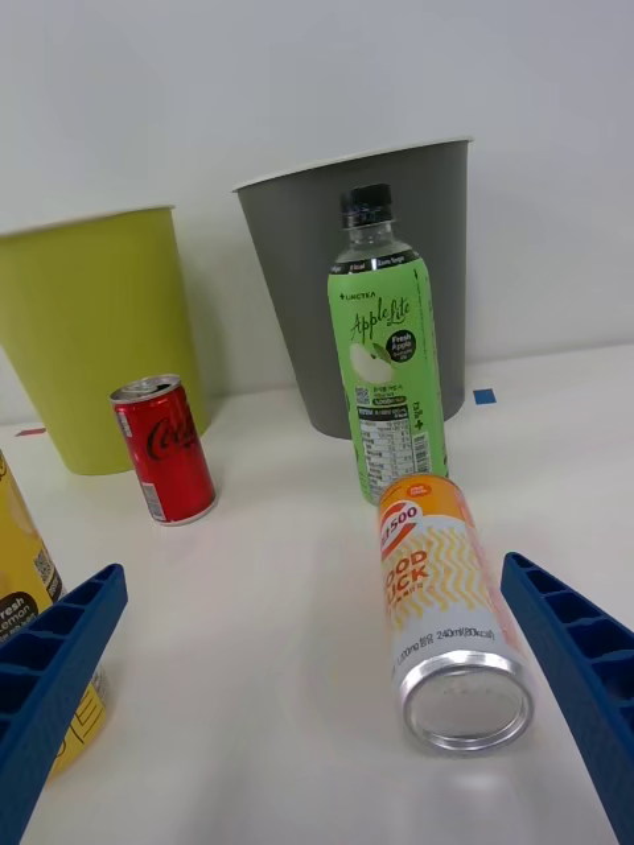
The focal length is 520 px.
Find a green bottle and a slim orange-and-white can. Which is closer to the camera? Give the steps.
Green bottle: at (379, 300), depth ≈ 29.8 cm
Slim orange-and-white can: at (456, 662), depth ≈ 17.8 cm
Compare the depths: 17.8 < 29.8
Answer: slim orange-and-white can
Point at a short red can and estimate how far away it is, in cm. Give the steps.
Pixel: (157, 424)
Edges: (142, 379), (189, 520)
Size in the image = sqrt((189 - 142)^2 + (520 - 379)^2) = 149 px
Real size ≈ 11.3 cm
Distance from the camera = focal length * real size / size in the image = 520 * 11.3 / 149 = 39.4 cm
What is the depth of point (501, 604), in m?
0.21
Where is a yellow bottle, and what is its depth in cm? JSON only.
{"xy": [27, 578], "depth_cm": 20.8}
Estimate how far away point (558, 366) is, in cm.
54.6
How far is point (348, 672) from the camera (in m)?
0.24
